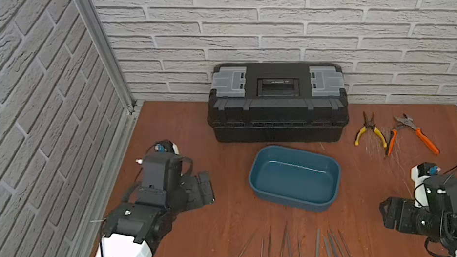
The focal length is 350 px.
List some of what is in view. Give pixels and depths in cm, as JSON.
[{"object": "orange handled pliers", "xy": [404, 120], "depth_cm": 118.0}, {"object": "black plastic toolbox", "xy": [249, 102], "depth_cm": 99.5}, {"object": "yellow handled pliers", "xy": [366, 126], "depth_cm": 116.1}]
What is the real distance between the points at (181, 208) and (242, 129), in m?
0.427
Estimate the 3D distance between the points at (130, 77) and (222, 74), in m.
0.346
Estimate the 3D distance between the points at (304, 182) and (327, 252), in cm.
21.2
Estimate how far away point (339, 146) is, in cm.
111.6
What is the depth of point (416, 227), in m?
0.696
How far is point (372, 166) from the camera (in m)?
1.071
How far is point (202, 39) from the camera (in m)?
1.079
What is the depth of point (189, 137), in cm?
113.5
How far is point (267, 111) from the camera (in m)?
1.009
